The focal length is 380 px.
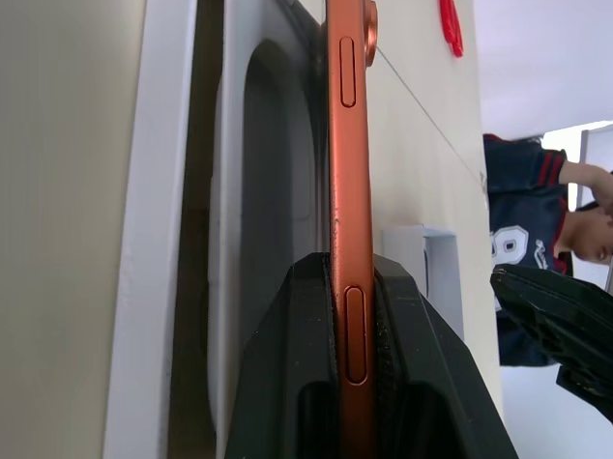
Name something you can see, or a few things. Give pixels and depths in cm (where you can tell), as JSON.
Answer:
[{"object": "phone", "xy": [341, 173], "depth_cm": 7.7}, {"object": "person", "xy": [538, 230], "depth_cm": 90.3}, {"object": "box floor", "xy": [271, 190]}]

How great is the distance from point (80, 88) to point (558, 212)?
3.448ft

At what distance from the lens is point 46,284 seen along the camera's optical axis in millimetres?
74

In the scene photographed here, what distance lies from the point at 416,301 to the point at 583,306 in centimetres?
11.6

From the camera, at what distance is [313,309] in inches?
2.59

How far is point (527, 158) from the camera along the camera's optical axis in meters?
0.881

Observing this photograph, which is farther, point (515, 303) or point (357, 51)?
point (515, 303)

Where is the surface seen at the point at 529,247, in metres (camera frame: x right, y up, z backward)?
(0.533, -0.044, -0.906)

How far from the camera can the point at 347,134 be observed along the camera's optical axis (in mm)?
80

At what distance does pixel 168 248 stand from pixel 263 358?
0.110ft

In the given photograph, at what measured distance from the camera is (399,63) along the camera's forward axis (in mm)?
290

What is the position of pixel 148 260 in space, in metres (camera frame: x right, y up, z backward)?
(-0.034, -0.007, -0.081)

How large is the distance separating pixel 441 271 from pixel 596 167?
81.8cm

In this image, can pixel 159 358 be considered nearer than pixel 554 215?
Yes

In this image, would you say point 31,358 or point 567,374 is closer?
point 31,358

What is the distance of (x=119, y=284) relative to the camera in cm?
8.3

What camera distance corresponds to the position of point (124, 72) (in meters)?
0.090

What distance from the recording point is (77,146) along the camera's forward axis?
0.265 feet
